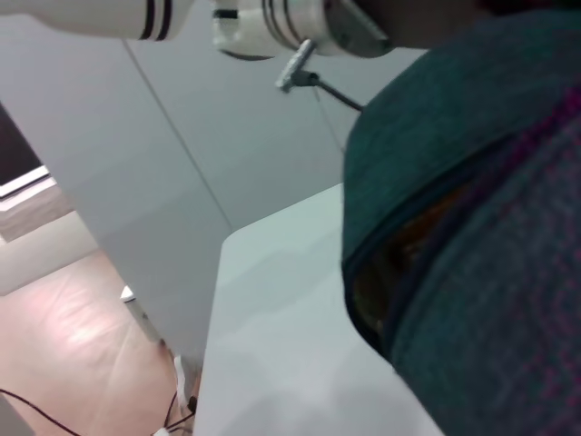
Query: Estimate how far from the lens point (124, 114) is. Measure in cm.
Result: 133.9
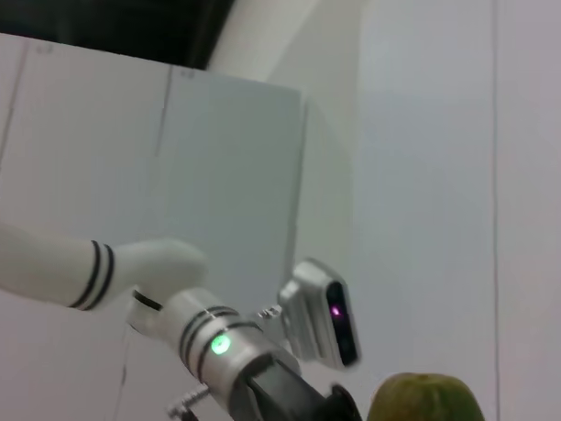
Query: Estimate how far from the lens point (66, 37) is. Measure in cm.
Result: 394.7
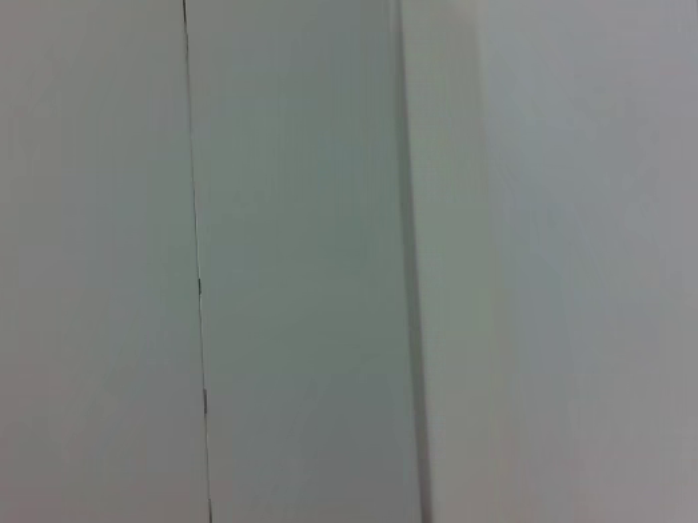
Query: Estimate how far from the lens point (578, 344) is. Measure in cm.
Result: 83.0
